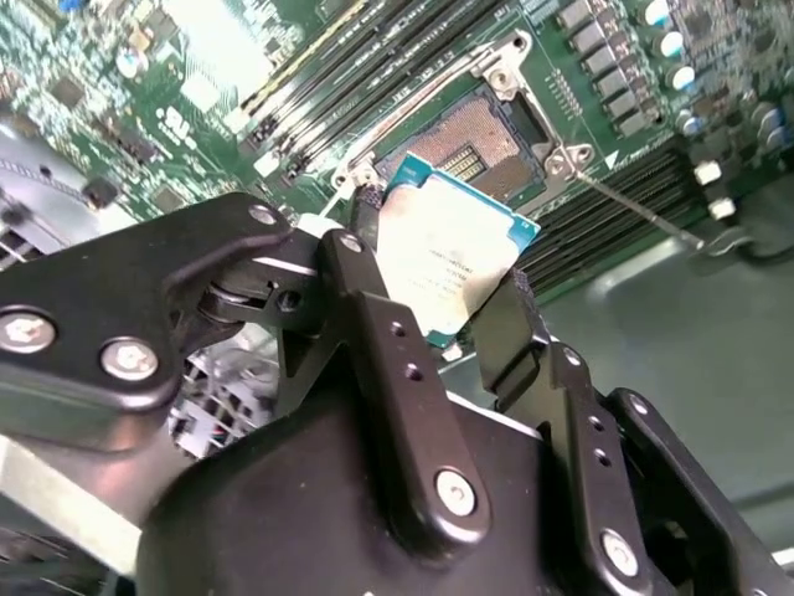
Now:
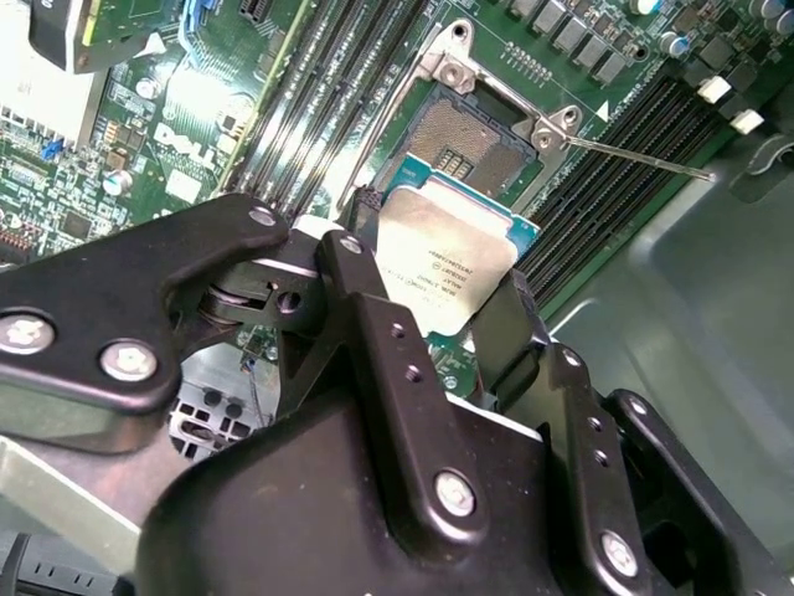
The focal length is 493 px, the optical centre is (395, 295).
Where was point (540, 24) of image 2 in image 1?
[591, 63]
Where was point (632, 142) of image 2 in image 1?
[626, 193]
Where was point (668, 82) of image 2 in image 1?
[670, 153]
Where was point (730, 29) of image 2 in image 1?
[732, 126]
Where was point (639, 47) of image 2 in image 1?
[659, 115]
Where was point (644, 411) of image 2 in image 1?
on the gripper
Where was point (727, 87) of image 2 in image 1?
[718, 173]
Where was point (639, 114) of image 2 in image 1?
[639, 172]
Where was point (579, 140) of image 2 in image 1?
[585, 177]
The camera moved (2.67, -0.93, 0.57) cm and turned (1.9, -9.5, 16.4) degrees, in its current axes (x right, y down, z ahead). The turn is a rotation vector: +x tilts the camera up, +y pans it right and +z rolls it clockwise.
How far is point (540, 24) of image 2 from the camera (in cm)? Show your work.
In image 1: (591, 63)
Lens distortion: small
Without the rotation = (591, 63) rotated by (-1.9, 9.5, -16.4) degrees = (609, 7)
Shift in x = 609 - 540 = 69 px
Pixels from centre = 609 - 395 = 214 px
Depth = (focal length * move right - pixels from centre * move ahead) / shift = (493 * 2.67 - 214 * 0.57) / 69 = (1316.31 - 121.98) / 69 = 1194.33 / 69 = 17.3 cm
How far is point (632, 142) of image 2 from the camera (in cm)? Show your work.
In image 1: (626, 193)
Lens distortion: small
Without the rotation = (626, 193) rotated by (-1.9, 9.5, -16.4) degrees = (690, 123)
Shift in x = 690 - 632 = 58 px
Pixels from centre = 690 - 395 = 295 px
Depth = (focal length * move right - pixels from centre * move ahead) / shift = (493 * 2.67 - 295 * 0.57) / 58 = (1316.31 - 168.15) / 58 = 1148.16 / 58 = 19.8 cm
